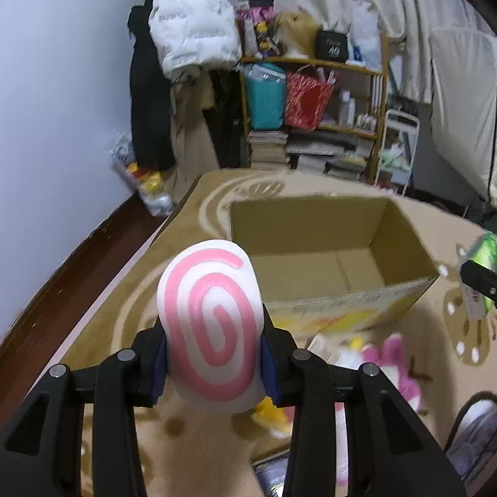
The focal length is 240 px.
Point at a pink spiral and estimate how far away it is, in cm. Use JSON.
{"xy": [213, 328], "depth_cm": 9.2}
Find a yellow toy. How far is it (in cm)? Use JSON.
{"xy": [270, 417], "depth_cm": 17.5}
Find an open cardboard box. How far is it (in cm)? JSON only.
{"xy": [328, 260], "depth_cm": 34.1}
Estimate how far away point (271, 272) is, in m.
0.340
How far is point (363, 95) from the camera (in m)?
0.879
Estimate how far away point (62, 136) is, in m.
0.774
